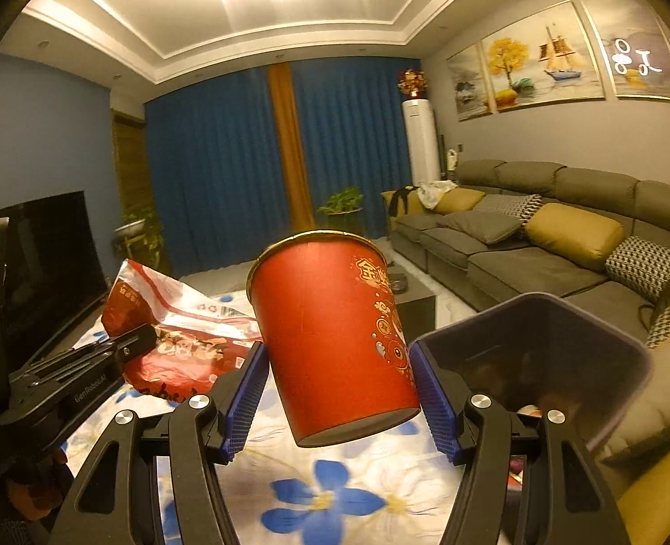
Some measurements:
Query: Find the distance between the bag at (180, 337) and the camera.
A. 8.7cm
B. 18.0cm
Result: B. 18.0cm
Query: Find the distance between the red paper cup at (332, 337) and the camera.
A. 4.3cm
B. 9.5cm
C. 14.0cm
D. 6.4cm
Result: B. 9.5cm
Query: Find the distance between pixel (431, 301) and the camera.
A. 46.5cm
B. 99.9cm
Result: B. 99.9cm
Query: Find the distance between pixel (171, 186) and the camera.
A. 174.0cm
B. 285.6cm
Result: B. 285.6cm
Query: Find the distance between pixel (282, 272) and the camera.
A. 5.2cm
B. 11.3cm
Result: B. 11.3cm
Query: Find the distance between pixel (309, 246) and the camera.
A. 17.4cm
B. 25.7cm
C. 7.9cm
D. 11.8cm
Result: D. 11.8cm
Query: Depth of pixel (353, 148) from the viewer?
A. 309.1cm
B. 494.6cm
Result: A. 309.1cm
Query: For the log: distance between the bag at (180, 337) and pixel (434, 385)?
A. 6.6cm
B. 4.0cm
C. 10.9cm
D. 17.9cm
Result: D. 17.9cm
